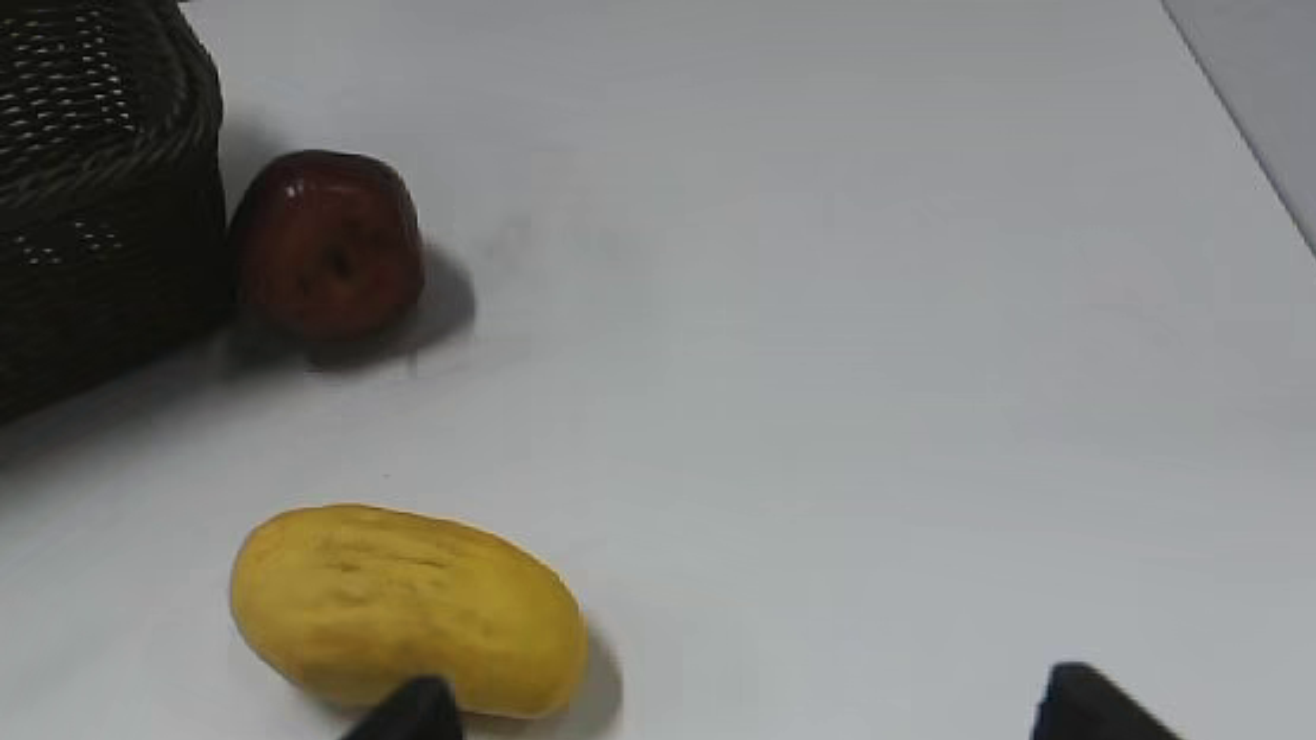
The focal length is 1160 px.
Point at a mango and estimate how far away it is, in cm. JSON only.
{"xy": [356, 598], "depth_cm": 33.9}
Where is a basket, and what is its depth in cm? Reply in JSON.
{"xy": [112, 212], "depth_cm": 40.2}
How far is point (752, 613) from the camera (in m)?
0.388
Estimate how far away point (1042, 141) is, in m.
0.530
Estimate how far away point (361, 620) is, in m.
0.337
